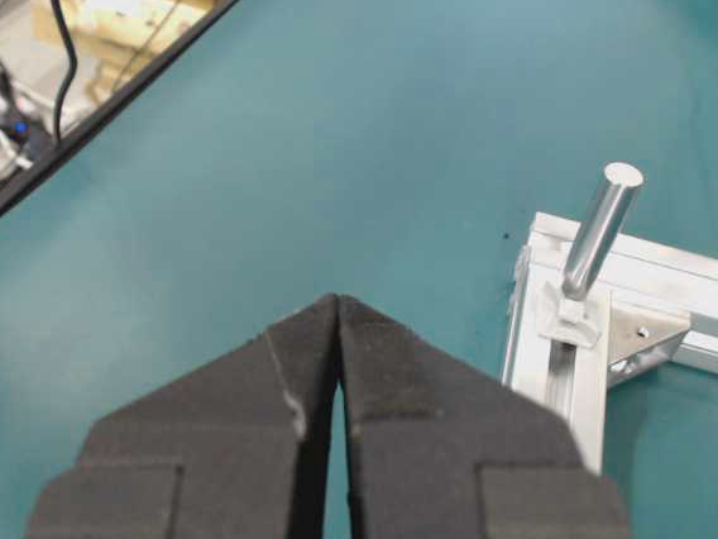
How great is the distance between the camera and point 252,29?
42.2cm

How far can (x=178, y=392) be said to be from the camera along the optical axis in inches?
3.55

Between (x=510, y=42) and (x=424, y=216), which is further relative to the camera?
(x=510, y=42)

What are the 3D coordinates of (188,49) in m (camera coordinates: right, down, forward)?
(-0.083, -0.107, 0.403)

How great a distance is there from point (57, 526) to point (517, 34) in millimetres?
432

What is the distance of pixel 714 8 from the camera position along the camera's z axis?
1.682ft

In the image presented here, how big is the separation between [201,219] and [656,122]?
23.7 cm

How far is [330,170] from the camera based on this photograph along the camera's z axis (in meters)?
0.357

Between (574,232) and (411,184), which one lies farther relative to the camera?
(411,184)

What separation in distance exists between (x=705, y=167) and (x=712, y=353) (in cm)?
13.5

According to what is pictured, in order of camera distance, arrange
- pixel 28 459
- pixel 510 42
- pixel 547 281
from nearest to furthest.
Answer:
pixel 28 459
pixel 547 281
pixel 510 42

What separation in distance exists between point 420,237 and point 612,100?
156 millimetres

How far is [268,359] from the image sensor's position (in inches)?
4.07

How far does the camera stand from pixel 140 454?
76mm

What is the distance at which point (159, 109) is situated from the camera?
36.8cm

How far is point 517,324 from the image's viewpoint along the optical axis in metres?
0.285

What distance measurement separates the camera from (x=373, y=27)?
0.440 m

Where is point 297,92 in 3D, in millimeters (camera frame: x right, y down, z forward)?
(-29, -83, 391)

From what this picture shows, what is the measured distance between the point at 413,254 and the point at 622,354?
9.2 cm

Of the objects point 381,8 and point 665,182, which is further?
point 381,8

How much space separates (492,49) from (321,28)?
92mm

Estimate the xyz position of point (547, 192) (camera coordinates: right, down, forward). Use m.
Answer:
(0.084, -0.034, 0.367)

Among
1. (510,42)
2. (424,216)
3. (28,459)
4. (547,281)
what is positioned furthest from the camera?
(510,42)
